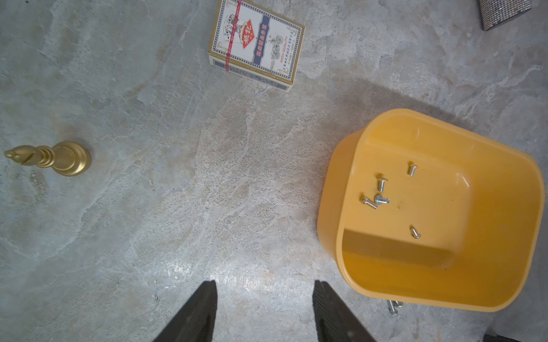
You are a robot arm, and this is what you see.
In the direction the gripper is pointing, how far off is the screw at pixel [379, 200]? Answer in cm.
Something like 13.5 cm.
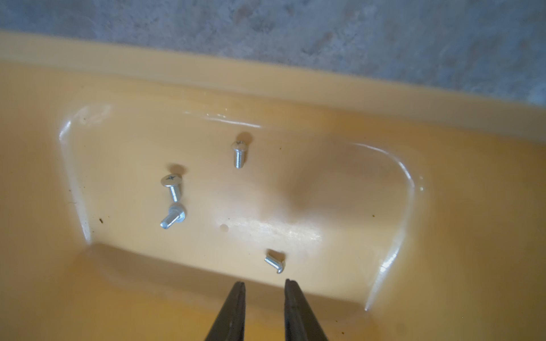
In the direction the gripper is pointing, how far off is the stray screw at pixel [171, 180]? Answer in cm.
Something like 4.5 cm.
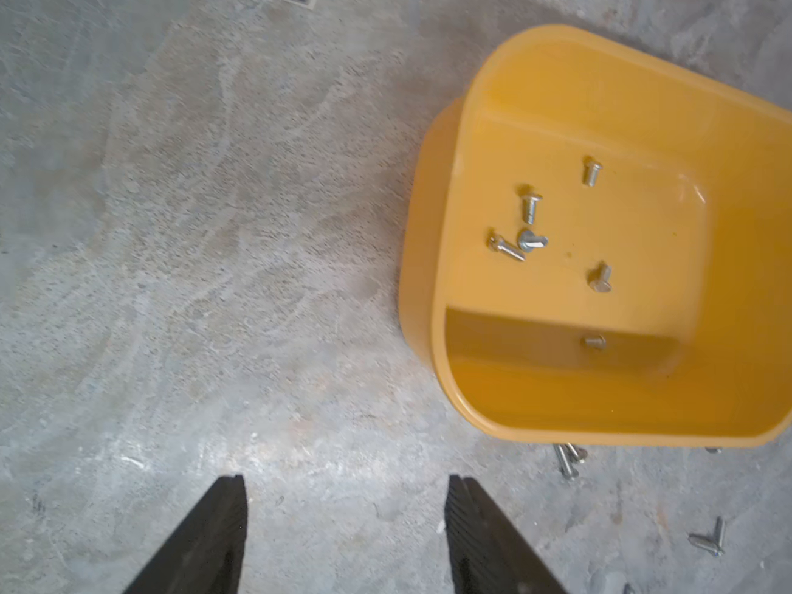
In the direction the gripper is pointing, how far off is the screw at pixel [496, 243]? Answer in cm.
Something like 14.6 cm.
